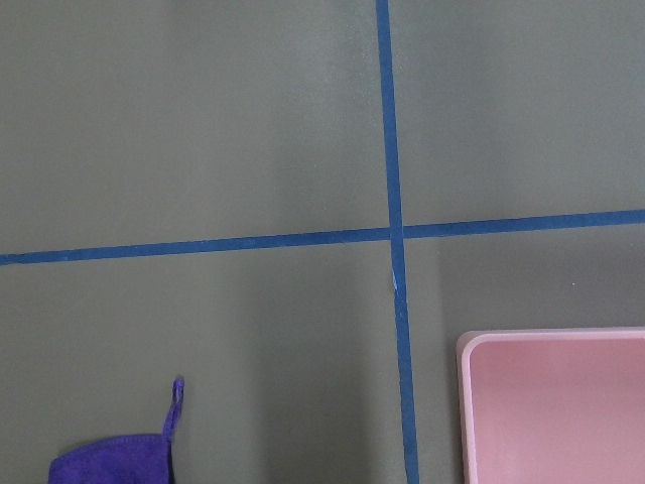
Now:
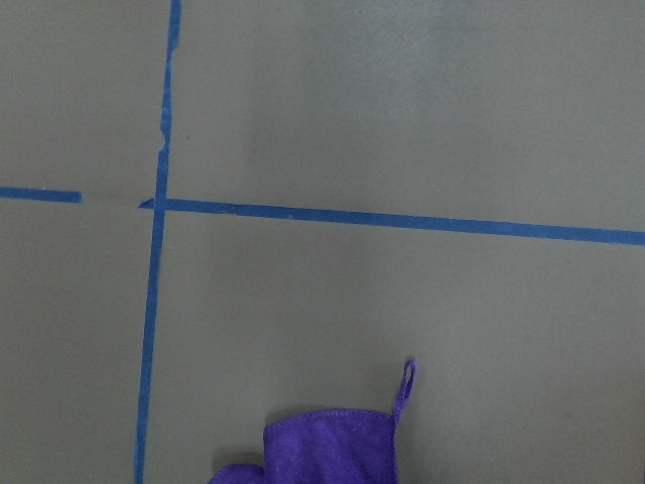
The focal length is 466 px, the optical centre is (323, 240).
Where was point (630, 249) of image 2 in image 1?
[360, 247]
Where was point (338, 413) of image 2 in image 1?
[118, 441]
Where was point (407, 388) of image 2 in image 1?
[176, 410]
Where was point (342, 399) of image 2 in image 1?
[122, 426]
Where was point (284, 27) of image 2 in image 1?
[49, 93]
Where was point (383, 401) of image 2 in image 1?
[159, 424]
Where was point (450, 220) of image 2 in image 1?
[201, 242]
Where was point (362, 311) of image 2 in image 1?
[133, 338]
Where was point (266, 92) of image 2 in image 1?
[38, 150]
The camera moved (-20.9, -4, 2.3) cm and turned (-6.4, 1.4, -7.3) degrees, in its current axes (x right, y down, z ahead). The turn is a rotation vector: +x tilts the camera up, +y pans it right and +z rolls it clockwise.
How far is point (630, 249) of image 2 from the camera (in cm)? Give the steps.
In image 1: (360, 247)
Lens distortion: small
Corrected for the turn = (360, 247) rotated by (6.4, -1.4, 7.3) degrees = (351, 199)
Parallax in x = 351 - 630 = -279 px
Pixels from centre = 351 - 323 = 28 px
Depth = (focal length · move right - pixels from centre · move ahead) / parallax = (466 · (-20.9) - 28 · 2.3) / (-279) = (-9739.4 - 64.4) / (-279) = -9803.8 / (-279) = 35.1 cm
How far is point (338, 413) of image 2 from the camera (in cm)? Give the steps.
In image 1: (118, 441)
Lens distortion: small
Corrected for the turn = (118, 441) rotated by (6.4, -1.4, 7.3) degrees = (92, 357)
Parallax in x = 92 - 338 = -246 px
Pixels from centre = 92 - 323 = -231 px
Depth = (focal length · move right - pixels from centre · move ahead) / parallax = (466 · (-20.9) - (-231) · 2.3) / (-246) = (-9739.4 - (-531.3)) / (-246) = -9208.1 / (-246) = 37.4 cm
